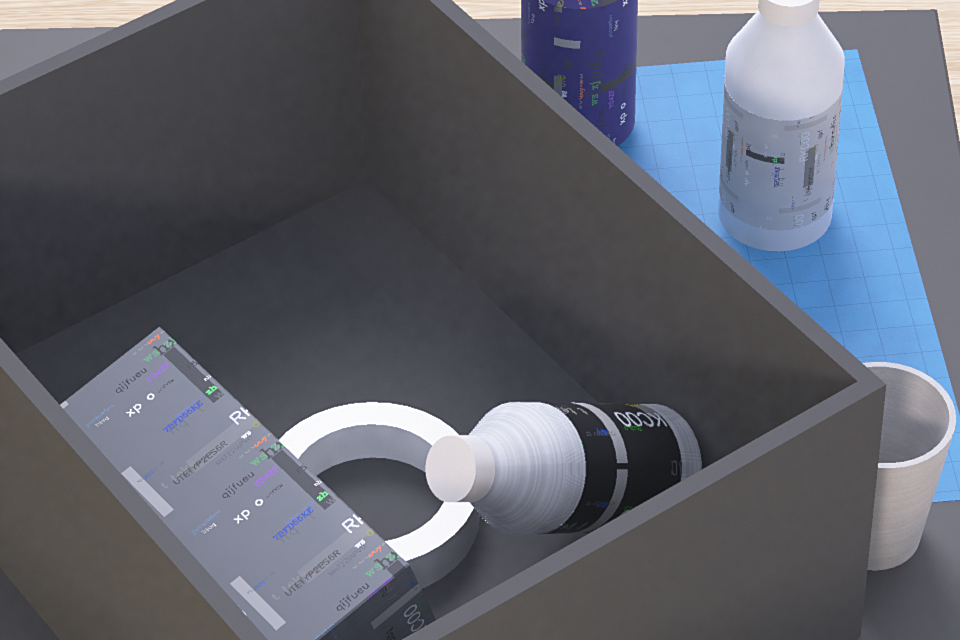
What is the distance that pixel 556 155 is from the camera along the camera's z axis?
161.3cm

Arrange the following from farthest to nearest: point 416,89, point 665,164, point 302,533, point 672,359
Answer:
point 665,164
point 416,89
point 672,359
point 302,533

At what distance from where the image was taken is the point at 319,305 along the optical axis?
1743 millimetres

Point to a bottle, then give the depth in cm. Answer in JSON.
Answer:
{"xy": [780, 127], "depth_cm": 171.0}

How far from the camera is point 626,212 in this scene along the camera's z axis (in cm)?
158.0

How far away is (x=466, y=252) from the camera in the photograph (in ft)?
5.72

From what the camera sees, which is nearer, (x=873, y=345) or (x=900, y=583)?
(x=900, y=583)

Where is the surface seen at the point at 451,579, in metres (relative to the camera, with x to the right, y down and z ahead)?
(-0.013, 0.122, 1.614)

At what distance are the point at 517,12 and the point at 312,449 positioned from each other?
130.7 centimetres

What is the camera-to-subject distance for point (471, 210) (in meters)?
1.72

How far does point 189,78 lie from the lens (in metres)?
1.68

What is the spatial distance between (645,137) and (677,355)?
0.26 meters

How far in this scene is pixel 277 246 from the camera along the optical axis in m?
1.77

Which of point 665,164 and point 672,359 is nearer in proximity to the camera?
point 672,359

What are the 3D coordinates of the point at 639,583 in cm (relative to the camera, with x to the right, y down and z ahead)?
(6.7, 11.1, 144.2)

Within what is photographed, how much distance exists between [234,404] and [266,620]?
121 millimetres

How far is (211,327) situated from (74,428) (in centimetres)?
28.2

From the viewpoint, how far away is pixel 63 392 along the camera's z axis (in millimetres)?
1703
